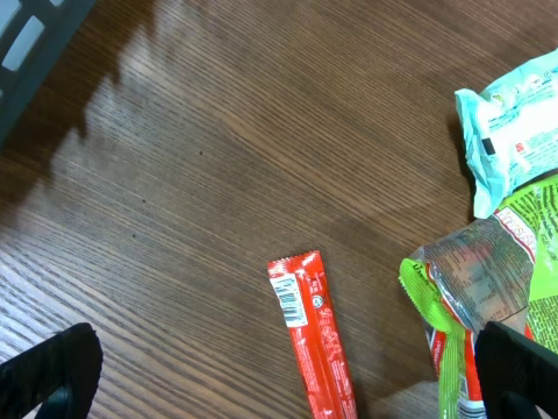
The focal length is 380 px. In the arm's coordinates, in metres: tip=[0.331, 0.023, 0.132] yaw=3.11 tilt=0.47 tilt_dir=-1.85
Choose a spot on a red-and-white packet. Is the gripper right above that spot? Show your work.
Red-and-white packet: at (295, 272)
Where the gripper would land: (259, 263)
Offset right in the image: about 0.022 m
Offset up in the image: about -0.006 m
Image right, in the arm's axes = (cos(yaw), sin(yaw)) = (cos(3.11), sin(3.11)) = (-1.000, 0.032)
Image up, in the arm's axes = (-sin(yaw), cos(yaw)) = (-0.032, -1.000)
Move = offset right * image right + offset up * image up = 0.022 * (-1.000, 0.032) + (-0.006) * (-0.032, -1.000) = (-0.022, 0.007) m
Target = tip + move = (0.331, 0.023) + (-0.022, 0.007) = (0.309, 0.030) m
Distance to move = sqrt((-0.022)^2 + 0.007^2) = 0.023 m
Lined up (within 0.02 m)? 0.023 >= 0.02, so no
